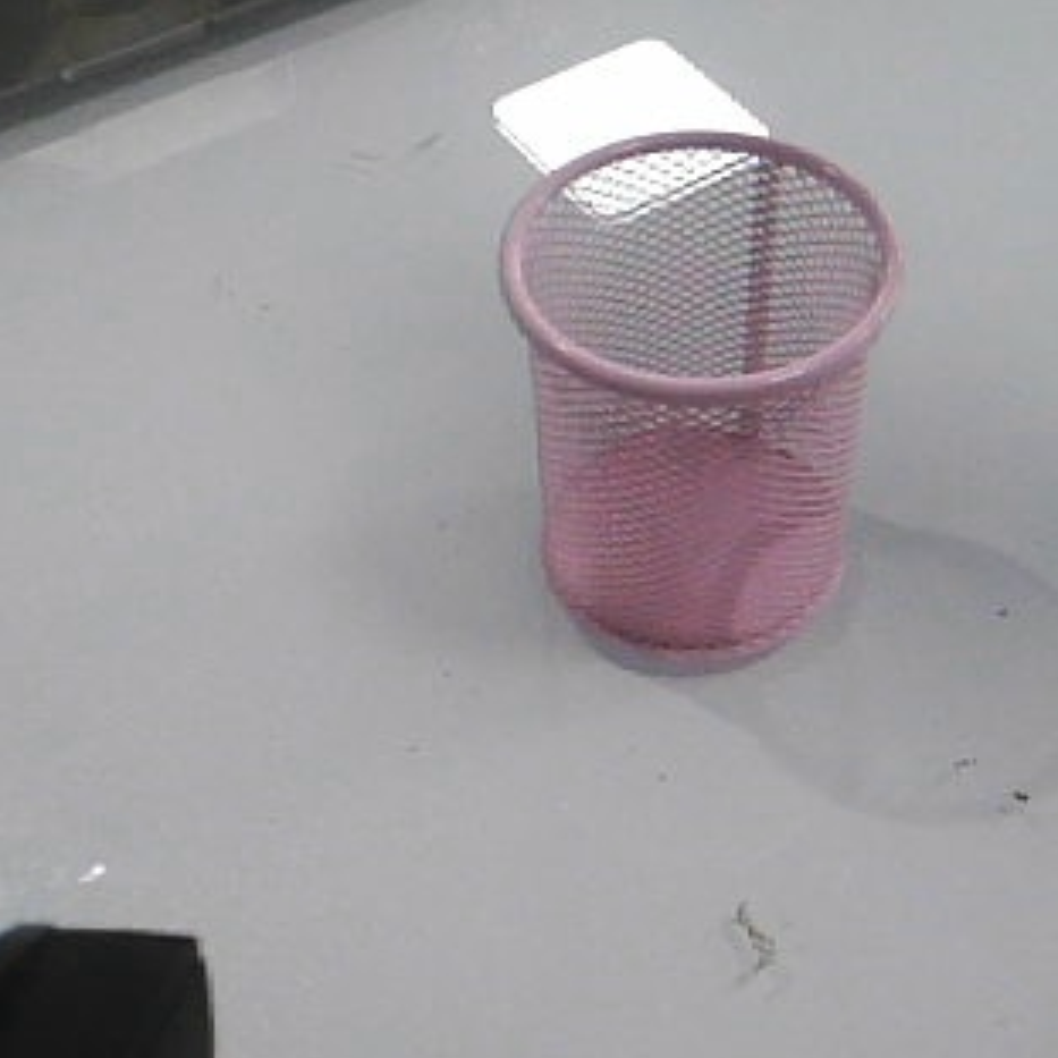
What's the overall length of the pink cup @ 702,403?
13.0 cm
How wide does the pink cup @ 702,403 measure?
7.2 cm
Estimate how far from the lens the pink cup @ 702,403 is.
34.2 cm
Distance, the bench @ 103,695 to the pink cup @ 702,403?
17.6 cm
